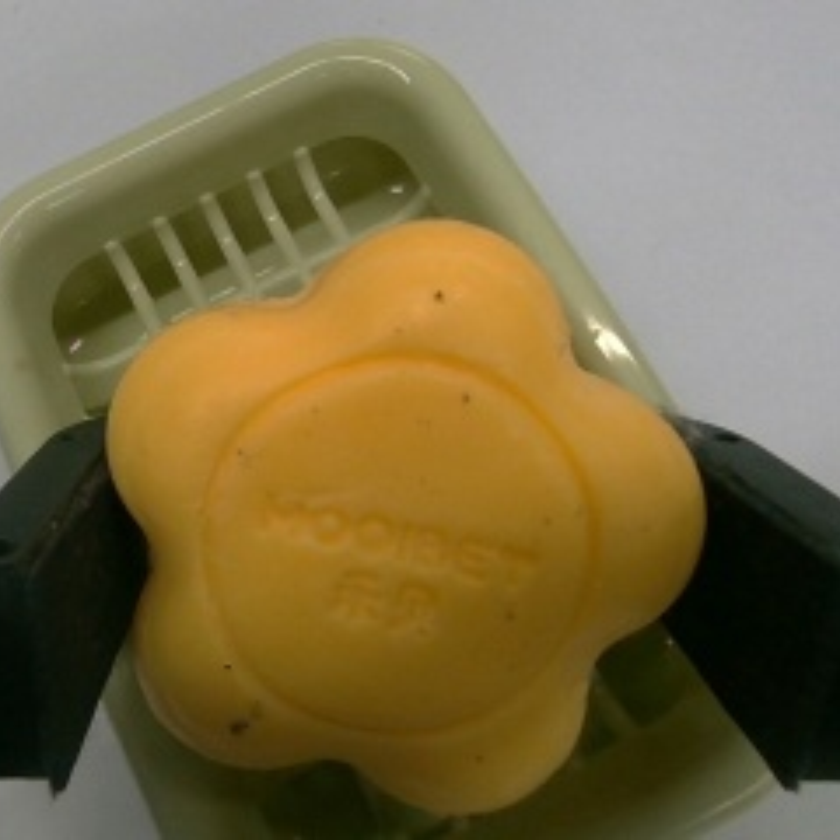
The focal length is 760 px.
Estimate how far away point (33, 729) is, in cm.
6.8
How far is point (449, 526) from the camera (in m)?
0.067
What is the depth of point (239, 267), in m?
0.129
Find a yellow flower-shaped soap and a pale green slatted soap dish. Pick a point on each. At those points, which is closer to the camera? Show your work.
Yellow flower-shaped soap: pixel (414, 498), depth ≈ 6.7 cm
Pale green slatted soap dish: pixel (201, 215), depth ≈ 12.8 cm
Depths: 6.7 < 12.8
Closer to the camera: yellow flower-shaped soap
